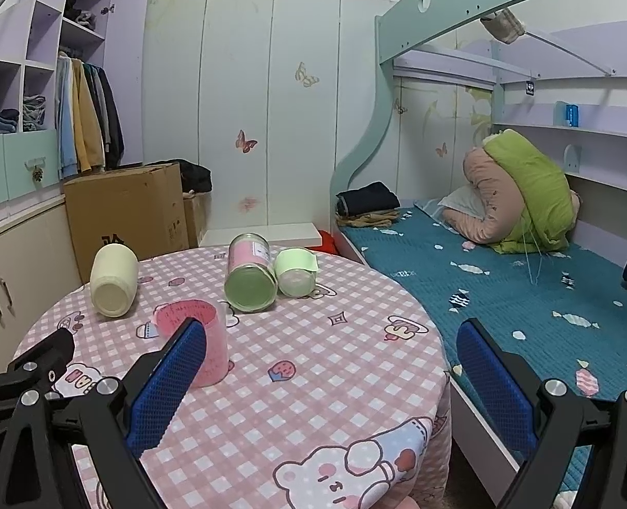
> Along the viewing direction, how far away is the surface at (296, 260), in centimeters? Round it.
about 43 cm
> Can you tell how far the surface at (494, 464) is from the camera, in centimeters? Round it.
about 46 cm
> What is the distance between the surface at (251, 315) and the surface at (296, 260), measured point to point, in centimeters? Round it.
about 10 cm
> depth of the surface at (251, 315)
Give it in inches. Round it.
about 16 in
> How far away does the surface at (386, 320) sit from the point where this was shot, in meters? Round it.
about 0.38 m
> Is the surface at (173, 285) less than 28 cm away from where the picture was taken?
no
